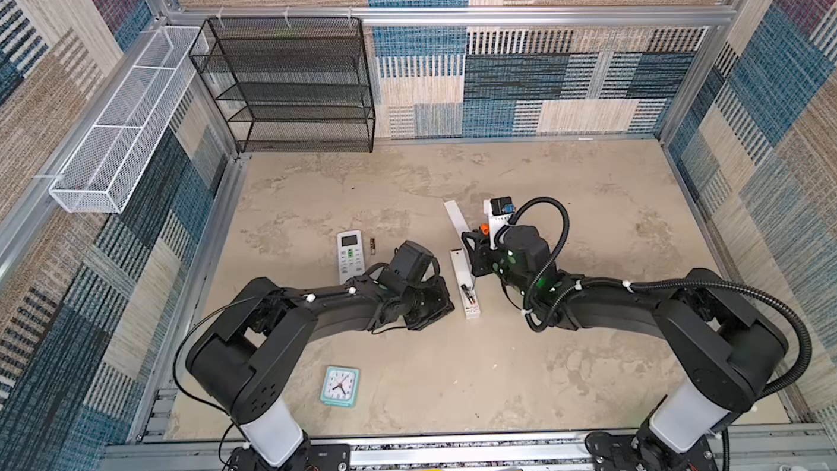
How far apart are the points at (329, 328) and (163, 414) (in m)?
0.494
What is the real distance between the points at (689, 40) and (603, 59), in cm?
19.5
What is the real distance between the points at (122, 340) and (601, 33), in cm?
117.1
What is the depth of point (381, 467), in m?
0.759
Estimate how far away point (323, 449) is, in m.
0.759
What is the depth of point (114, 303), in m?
0.801
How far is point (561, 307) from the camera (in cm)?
66.8
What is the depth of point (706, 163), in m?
1.111
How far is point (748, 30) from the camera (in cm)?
95.5
